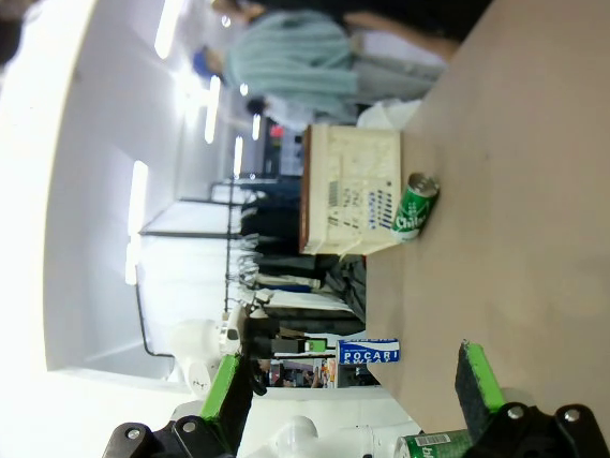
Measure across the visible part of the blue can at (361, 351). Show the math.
True span ≈ 13.2 cm
Endpoints: (337, 352), (399, 350)
Apparent span = √((399 - 337)² + (352 - 350)²) = 62 px
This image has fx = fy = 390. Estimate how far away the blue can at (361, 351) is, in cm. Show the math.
Distance from the camera = focal length · true span / apparent span = 390 · 13.2 / 62 = 83.0 cm
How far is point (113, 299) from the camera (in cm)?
258.2
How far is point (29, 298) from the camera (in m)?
1.762
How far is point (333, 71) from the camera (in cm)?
169.0
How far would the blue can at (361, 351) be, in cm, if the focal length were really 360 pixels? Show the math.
Distance from the camera = focal length · true span / apparent span = 360 · 13.2 / 62 = 76.6 cm
